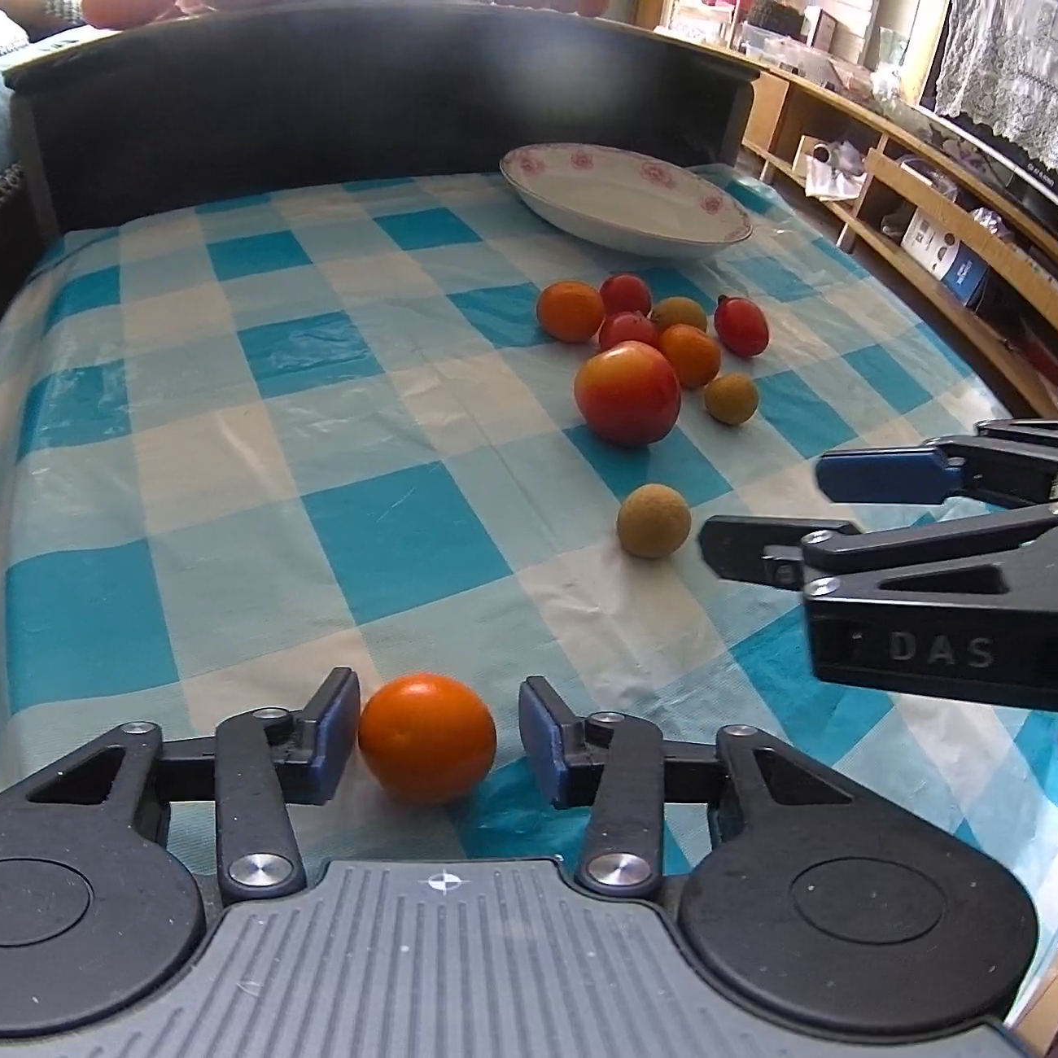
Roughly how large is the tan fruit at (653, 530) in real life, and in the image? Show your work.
True size ≈ 2.5 cm
Endpoints: (653, 483), (653, 557)
Size in the image = 557 - 483 = 74 px
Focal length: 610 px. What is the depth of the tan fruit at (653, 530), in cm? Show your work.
Distance from the camera = focal length · true size / size in the image = 610 · 2.5 / 74 = 20.6 cm
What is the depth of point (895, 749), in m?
0.16
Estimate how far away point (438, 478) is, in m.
0.21
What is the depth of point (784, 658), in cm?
18.0
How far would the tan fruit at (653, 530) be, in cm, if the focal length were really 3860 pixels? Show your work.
Distance from the camera = focal length · true size / size in the image = 3860 · 2.5 / 74 = 130.4 cm
